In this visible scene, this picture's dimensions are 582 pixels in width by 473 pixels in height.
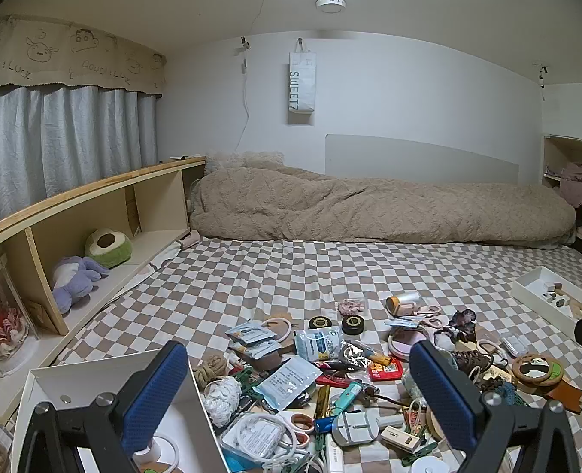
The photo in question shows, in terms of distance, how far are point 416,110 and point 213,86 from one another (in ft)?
3.306

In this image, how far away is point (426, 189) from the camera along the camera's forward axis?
102.8 centimetres

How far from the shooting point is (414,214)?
0.964 metres

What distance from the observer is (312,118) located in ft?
3.833

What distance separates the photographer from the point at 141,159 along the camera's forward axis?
3.686 ft

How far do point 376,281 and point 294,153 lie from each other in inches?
30.72

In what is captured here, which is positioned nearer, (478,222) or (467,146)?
(478,222)

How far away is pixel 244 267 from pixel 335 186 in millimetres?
539

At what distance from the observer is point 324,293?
0.661 meters

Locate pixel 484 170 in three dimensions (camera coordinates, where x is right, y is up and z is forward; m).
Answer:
(1.039, 0.394, 1.123)

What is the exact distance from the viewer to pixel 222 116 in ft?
3.922

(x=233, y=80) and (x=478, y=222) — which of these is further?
(x=233, y=80)

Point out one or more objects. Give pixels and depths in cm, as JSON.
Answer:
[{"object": "white box", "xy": [83, 385], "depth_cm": 24.1}, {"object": "wooden shelf", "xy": [83, 217], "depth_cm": 70.7}]

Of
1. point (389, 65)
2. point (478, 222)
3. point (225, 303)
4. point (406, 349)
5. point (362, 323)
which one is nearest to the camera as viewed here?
point (406, 349)

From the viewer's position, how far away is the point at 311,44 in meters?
1.035

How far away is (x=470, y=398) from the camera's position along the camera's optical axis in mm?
58

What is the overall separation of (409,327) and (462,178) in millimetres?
1090

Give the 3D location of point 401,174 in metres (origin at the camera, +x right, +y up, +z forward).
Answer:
(0.539, 0.317, 1.199)
